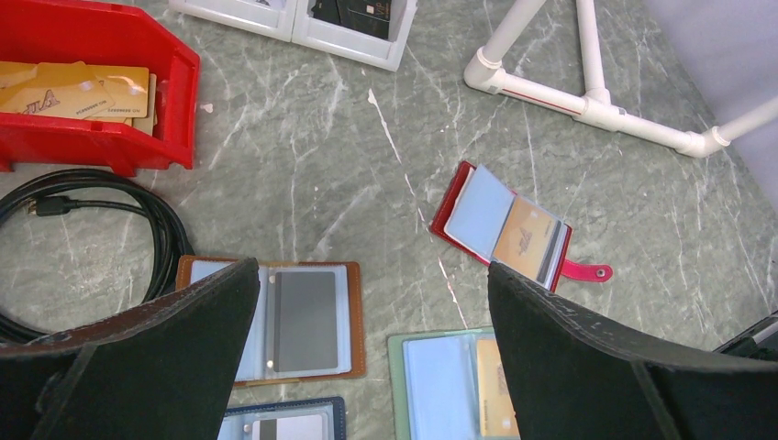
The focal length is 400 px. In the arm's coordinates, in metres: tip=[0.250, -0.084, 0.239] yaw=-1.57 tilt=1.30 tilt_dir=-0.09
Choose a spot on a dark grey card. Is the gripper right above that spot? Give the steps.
Dark grey card: at (306, 315)
Spot straight below the gripper: (305, 336)
Gap right in the image ≈ -0.001 m
Gap up in the image ≈ 0.018 m
Image right, in the arm's axes = (cos(yaw), sin(yaw)) = (cos(-1.57), sin(-1.57)) = (0.001, -1.000)
Image up, in the arm's axes = (-sin(yaw), cos(yaw)) = (1.000, 0.001)
Move = gap right * image right + gap up * image up = -0.001 * (0.001, -1.000) + 0.018 * (1.000, 0.001) = (0.018, 0.001) m
Goal = tip + move = (0.250, -0.084) + (0.018, 0.001) = (0.268, -0.083) m
Length of the move = sqrt(0.018^2 + 0.001^2) = 0.018 m
Lined up (within 0.02 m)? 0.018 < 0.02, so yes
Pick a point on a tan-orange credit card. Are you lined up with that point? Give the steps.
Tan-orange credit card: at (498, 416)
Spot straight below the gripper: (305, 336)
Gap right in the image ≈ 0.185 m
Gap up in the image ≈ -0.064 m
Image right, in the arm's axes = (cos(yaw), sin(yaw)) = (cos(-1.57), sin(-1.57)) = (0.001, -1.000)
Image up, in the arm's axes = (-sin(yaw), cos(yaw)) = (1.000, 0.001)
Move = gap right * image right + gap up * image up = 0.185 * (0.001, -1.000) + (-0.064) * (1.000, 0.001) = (-0.064, -0.185) m
Goal = tip + move = (0.250, -0.084) + (-0.064, -0.185) = (0.186, -0.269) m
Length of the move = sqrt((-0.064)^2 + (-0.185)^2) = 0.196 m
Lined up (within 0.02 m)? 0.196 >= 0.02, so no
